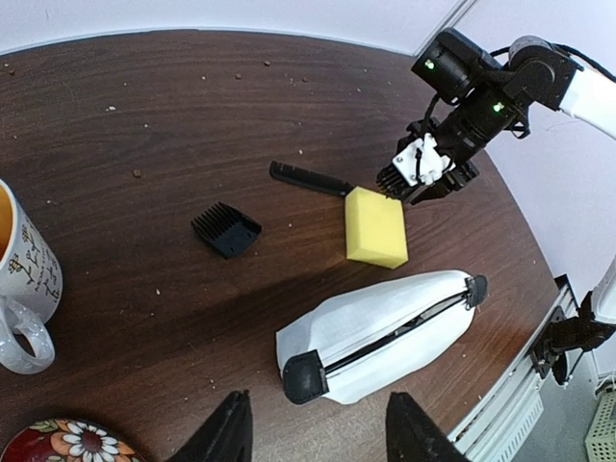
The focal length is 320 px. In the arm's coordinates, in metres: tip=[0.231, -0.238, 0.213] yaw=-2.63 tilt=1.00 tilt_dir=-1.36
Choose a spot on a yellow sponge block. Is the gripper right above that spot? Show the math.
Yellow sponge block: pixel (372, 216)
Where the gripper would land: (222, 401)
Error right in the image ≈ 0.146 m
Error up in the image ≈ 0.211 m
Image right, in the arm's axes = (cos(yaw), sin(yaw)) = (cos(-2.63), sin(-2.63)) = (-0.872, -0.490)
Image up, in the arm's axes = (-sin(yaw), cos(yaw)) = (0.490, -0.872)
Move = error right × image right + error up × image up = 0.146 × (-0.872, -0.490) + 0.211 × (0.490, -0.872) = (-0.024, -0.256) m
Goal = tip + move = (0.231, -0.238) + (-0.024, -0.256) = (0.207, -0.494) m
Length of the move = √((-0.024)² + (-0.256)²) = 0.257 m
Lined up (within 0.02 m)? 0.257 ≥ 0.02, so no
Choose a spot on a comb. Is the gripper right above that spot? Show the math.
Comb: pixel (227, 230)
Where the gripper would land: (222, 401)
Error right in the image ≈ -0.015 m
Error up in the image ≈ 0.164 m
Image right, in the arm's axes = (cos(yaw), sin(yaw)) = (cos(-2.63), sin(-2.63)) = (-0.872, -0.490)
Image up, in the arm's axes = (-sin(yaw), cos(yaw)) = (0.490, -0.872)
Move = error right × image right + error up × image up = -0.015 × (-0.872, -0.490) + 0.164 × (0.490, -0.872) = (0.093, -0.136) m
Goal = tip + move = (0.231, -0.238) + (0.093, -0.136) = (0.324, -0.374) m
Length of the move = √(0.093² + (-0.136)²) = 0.165 m
Lined up (within 0.02 m)? 0.165 ≥ 0.02, so no
